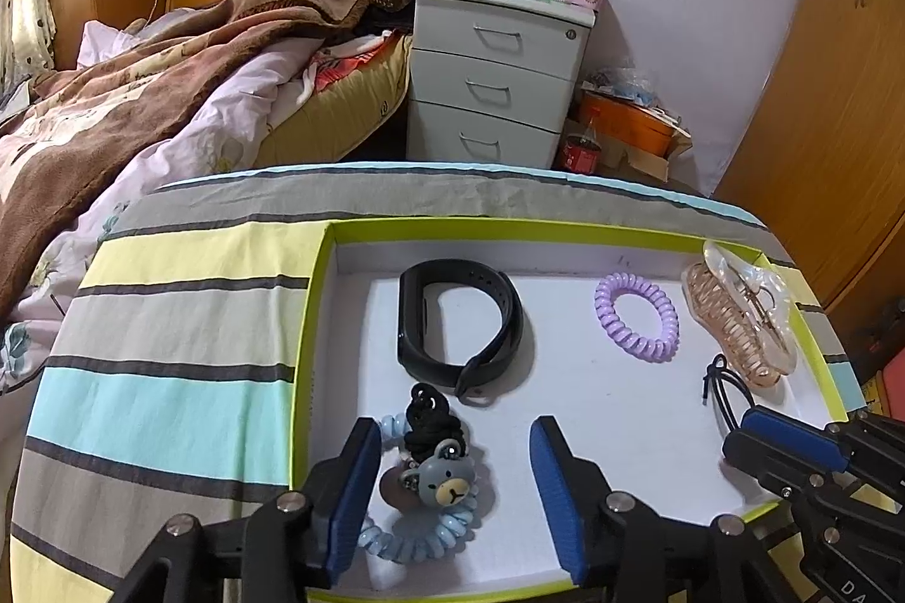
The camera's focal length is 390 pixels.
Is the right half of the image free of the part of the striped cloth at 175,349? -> yes
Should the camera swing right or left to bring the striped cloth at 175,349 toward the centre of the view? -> left
